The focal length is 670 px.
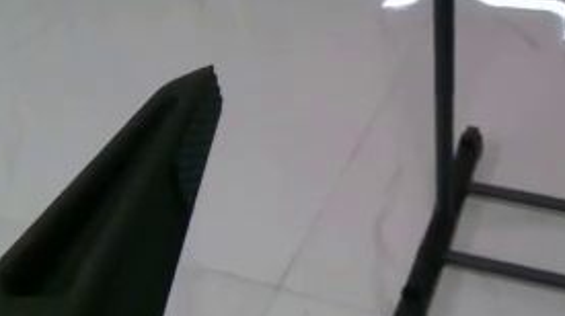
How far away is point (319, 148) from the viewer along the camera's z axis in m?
1.16

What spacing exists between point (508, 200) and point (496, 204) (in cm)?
2.1

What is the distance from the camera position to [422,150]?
1127 millimetres

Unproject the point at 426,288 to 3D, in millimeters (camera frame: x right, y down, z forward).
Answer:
(195, 175, 895)

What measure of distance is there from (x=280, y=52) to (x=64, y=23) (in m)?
0.50

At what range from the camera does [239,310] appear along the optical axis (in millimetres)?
959

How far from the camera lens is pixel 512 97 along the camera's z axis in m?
1.20

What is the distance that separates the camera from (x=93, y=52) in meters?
1.46

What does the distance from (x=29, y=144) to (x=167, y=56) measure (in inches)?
12.01

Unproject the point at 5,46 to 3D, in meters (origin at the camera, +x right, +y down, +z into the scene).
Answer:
(-0.561, -0.239, 1.525)

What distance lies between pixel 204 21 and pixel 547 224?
0.87 meters

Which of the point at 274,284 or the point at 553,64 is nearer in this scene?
the point at 274,284

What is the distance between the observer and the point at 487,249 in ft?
3.14

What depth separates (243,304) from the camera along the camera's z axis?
0.97 m

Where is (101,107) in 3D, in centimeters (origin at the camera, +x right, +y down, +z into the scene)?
(-32.1, -9.7, 132.7)

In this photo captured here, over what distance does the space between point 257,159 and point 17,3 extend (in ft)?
2.68

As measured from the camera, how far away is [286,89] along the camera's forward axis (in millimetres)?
1295

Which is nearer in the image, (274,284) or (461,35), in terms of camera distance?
(274,284)

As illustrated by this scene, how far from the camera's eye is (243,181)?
3.721 ft

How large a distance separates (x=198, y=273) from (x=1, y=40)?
2.676 ft
